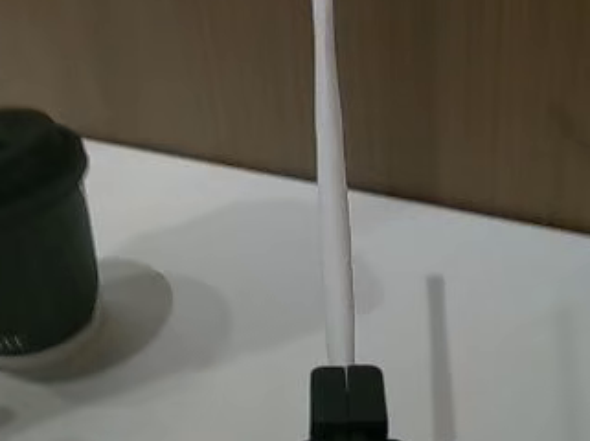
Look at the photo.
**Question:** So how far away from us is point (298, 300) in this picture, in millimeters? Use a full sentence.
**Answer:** Point (298, 300) has a depth from the camera of 368 millimeters.

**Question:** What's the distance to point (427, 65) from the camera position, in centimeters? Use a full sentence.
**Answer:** Along the camera's viewing axis, point (427, 65) is 38.2 centimeters out.

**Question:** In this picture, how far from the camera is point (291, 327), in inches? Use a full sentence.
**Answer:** Point (291, 327) sits 13.8 inches from the camera.

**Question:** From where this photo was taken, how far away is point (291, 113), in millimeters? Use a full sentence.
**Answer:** The depth of point (291, 113) is 442 millimeters.

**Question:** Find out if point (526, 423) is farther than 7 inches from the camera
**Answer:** Yes

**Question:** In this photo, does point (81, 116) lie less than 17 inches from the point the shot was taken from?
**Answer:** No

